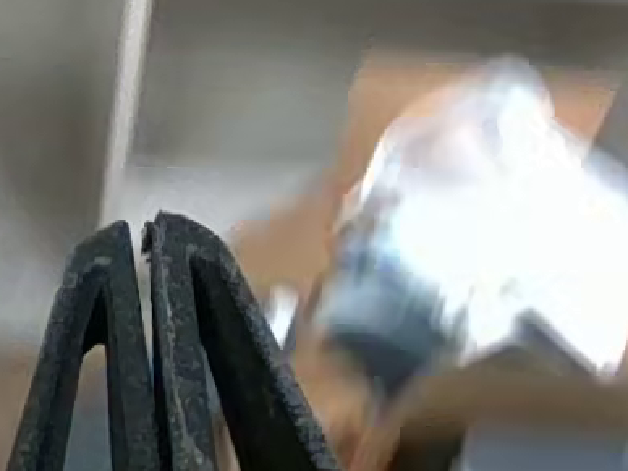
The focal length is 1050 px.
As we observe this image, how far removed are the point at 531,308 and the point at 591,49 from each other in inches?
20.49

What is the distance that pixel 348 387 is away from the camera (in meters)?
0.816

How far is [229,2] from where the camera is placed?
130.6cm

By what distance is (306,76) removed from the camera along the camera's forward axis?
137.8 cm

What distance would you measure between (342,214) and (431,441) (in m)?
0.252

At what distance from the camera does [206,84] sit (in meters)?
1.351

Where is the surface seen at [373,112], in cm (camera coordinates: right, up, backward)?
(4.9, 11.2, -99.1)

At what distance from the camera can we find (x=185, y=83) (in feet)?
4.425

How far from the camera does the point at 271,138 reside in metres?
1.295

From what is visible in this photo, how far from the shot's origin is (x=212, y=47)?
4.377 ft

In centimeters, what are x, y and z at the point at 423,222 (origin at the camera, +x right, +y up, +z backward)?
(9.1, 1.1, -96.3)

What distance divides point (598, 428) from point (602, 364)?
5.29 inches

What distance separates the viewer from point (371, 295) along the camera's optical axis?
770 millimetres

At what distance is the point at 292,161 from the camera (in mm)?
1247

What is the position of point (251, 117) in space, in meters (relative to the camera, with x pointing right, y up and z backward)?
(-0.080, 0.148, -1.332)
